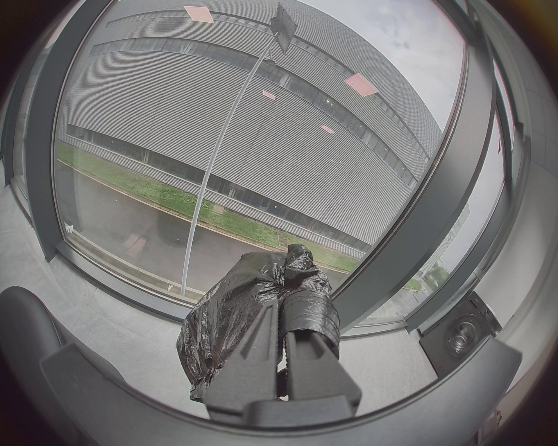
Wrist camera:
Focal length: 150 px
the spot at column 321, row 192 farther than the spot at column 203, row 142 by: 100 millimetres
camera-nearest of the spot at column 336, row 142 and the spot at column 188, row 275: The spot at column 336, row 142
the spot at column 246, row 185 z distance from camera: 385 millimetres
